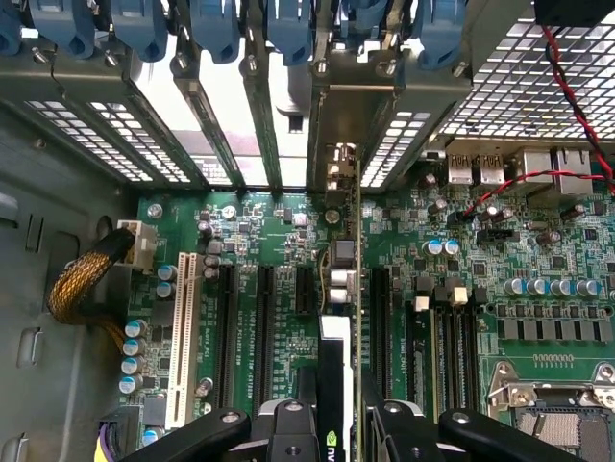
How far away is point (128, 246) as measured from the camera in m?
0.161

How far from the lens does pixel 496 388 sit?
0.199m

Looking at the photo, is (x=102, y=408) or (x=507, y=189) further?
(x=507, y=189)

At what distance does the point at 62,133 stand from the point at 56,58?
4.5 centimetres

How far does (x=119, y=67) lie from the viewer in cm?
11.0

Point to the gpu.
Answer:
(338, 289)

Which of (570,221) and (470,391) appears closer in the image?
(470,391)

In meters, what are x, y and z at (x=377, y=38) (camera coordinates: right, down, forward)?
(0.021, -0.058, 0.111)

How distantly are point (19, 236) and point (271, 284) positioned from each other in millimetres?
113

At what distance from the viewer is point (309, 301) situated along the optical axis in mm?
202

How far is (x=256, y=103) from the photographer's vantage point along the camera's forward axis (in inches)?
4.94

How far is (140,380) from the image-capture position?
0.635 feet

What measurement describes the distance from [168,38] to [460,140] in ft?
0.466

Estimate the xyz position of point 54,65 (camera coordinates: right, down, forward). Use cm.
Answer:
(-7.3, -4.9, 10.8)

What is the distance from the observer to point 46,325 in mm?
150

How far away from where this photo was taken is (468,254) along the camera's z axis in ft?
0.697

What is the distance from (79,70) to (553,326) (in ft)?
0.782
